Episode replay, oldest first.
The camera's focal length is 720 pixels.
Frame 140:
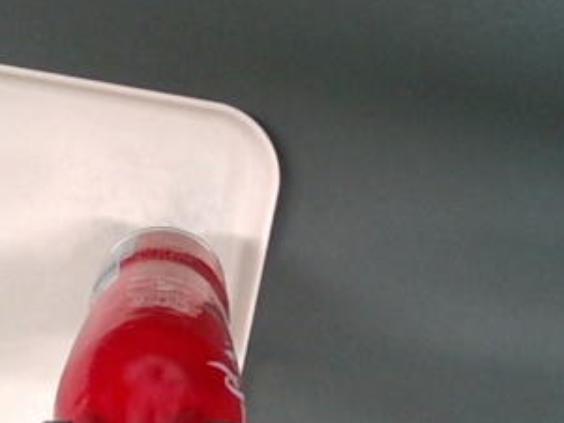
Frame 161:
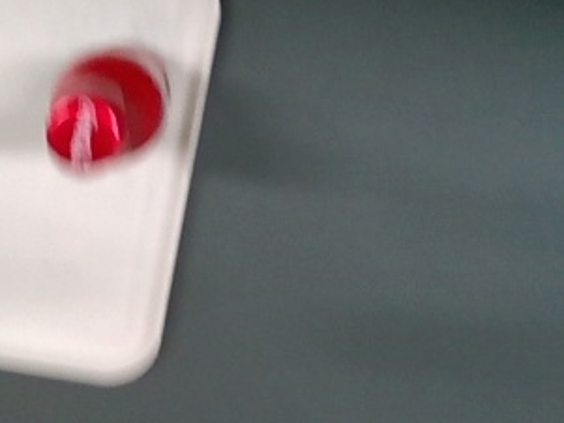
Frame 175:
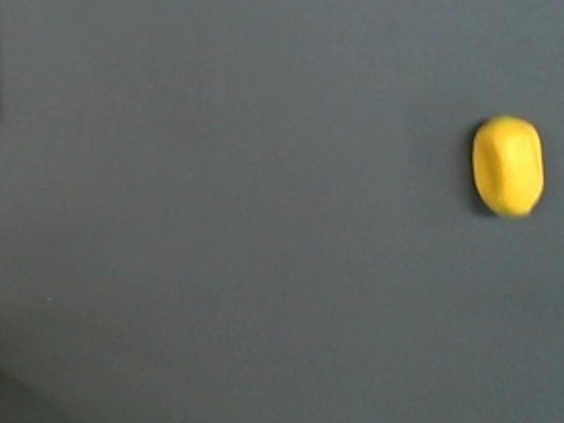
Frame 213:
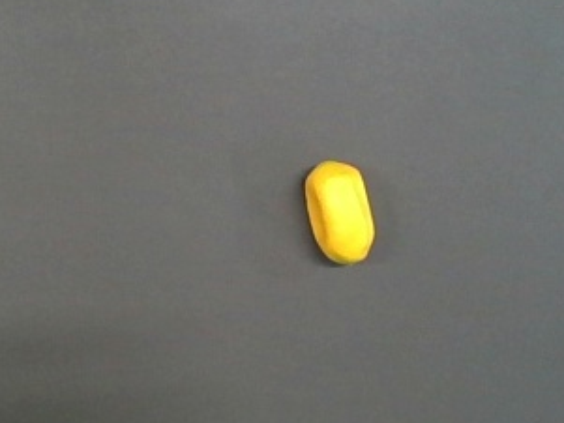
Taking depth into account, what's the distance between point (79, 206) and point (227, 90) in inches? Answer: ~6.0 inches
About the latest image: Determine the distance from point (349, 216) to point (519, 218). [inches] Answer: ~6.3 inches
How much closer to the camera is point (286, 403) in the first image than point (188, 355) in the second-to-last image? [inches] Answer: 11.2 inches
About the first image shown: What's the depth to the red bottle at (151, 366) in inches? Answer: ~6.9 inches
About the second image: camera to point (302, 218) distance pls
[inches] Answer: ~18.1 inches
